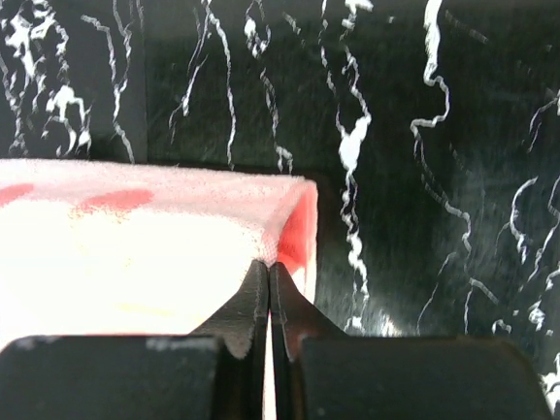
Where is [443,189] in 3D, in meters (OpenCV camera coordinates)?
(0.082, -0.010, 0.191)

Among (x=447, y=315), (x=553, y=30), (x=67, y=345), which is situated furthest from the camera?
(x=447, y=315)

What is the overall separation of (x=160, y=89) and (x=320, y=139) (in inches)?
4.02

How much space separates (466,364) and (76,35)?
0.282 meters

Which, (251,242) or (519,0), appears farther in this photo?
(519,0)

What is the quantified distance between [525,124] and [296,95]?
11.1 cm

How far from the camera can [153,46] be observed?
0.225 m

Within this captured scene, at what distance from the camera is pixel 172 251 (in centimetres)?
15.8

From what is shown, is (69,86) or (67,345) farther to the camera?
(69,86)

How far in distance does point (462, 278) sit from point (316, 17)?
0.503 feet

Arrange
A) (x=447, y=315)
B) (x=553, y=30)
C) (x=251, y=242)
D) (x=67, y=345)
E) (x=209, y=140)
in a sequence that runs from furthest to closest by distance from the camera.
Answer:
1. (x=209, y=140)
2. (x=447, y=315)
3. (x=553, y=30)
4. (x=251, y=242)
5. (x=67, y=345)

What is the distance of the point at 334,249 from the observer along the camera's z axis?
0.212 meters

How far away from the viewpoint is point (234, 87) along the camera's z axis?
21.5 cm

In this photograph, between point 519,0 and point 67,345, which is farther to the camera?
point 519,0

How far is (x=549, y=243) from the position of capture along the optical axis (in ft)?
0.594

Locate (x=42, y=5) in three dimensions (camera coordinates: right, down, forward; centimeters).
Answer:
(-15.3, -13.2, 24.4)

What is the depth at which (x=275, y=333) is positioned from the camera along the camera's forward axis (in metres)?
0.082

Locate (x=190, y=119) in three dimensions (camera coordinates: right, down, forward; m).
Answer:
(-0.053, -0.053, 0.225)

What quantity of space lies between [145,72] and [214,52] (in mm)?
47

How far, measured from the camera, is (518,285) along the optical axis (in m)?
0.187

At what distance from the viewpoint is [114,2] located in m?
0.229

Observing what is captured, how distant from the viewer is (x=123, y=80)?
0.235 meters

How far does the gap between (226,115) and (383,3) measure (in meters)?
0.099
